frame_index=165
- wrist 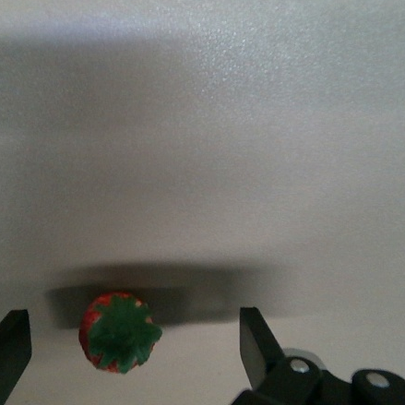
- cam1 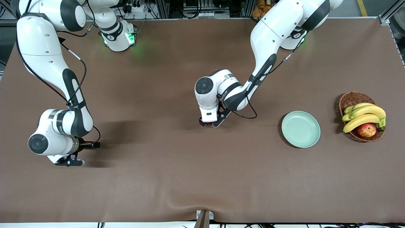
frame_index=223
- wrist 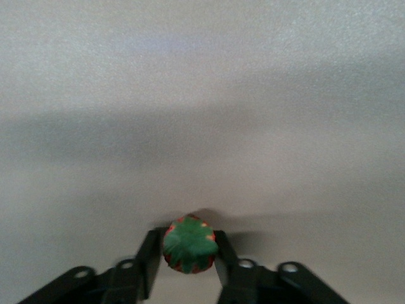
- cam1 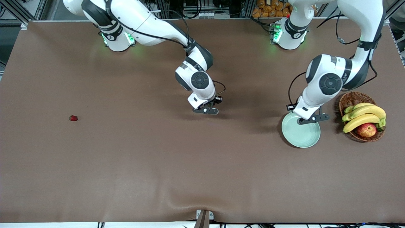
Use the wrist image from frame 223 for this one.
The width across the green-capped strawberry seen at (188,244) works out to 1.2 in.
